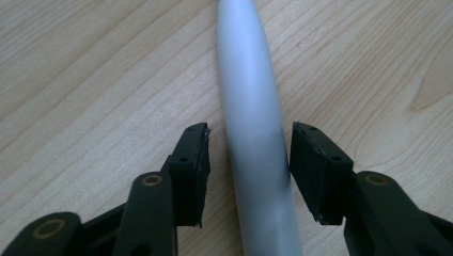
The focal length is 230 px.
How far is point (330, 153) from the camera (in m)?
0.071
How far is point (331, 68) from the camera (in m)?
0.119
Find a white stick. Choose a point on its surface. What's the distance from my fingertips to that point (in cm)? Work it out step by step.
Where the fingertips would meet: at (246, 143), depth ≈ 11.4 cm
White stick: at (268, 220), depth ≈ 8.4 cm
Forward = object depth - fingertip depth = 8.4 - 11.4 = -3.0 cm
Right of the fingertips ≈ 0.6 cm
Down from the fingertips ≈ 2.6 cm
Total distance = √(forward² + right² + down²) = √((-3.0)² + 0.6² + 2.6²) = 4.0 cm
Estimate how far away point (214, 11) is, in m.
0.117
